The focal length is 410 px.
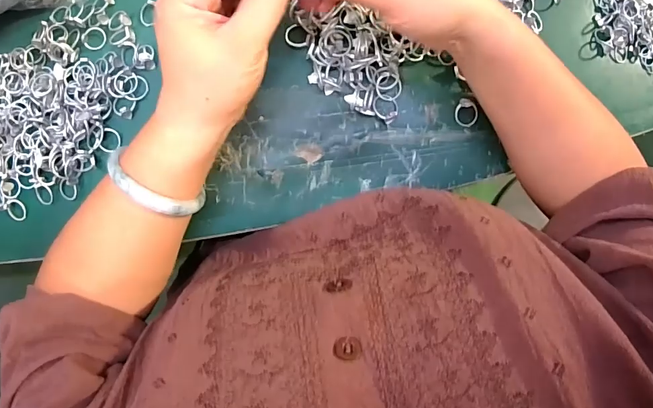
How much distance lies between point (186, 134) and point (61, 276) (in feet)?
0.431

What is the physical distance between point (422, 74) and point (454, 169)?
0.076 m

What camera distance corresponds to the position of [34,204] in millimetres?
283

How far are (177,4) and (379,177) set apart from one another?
7.30 inches

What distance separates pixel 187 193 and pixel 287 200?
3.25 inches

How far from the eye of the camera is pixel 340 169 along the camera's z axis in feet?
0.989

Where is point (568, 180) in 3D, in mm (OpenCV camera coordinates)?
(170, -10, 252)

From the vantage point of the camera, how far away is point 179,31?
18.5cm

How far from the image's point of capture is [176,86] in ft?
0.646

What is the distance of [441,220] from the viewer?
9.75 inches

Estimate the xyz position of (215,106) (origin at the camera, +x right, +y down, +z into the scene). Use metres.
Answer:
(-0.056, -0.049, 0.202)

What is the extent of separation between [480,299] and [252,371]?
11.8 centimetres

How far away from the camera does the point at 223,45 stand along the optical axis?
187 millimetres

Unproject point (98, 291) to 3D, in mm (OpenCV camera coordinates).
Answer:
(-145, 62, 235)

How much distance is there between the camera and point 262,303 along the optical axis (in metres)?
0.218

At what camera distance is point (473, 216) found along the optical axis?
0.778ft

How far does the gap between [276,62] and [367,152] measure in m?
0.094

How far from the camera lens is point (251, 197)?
0.975ft
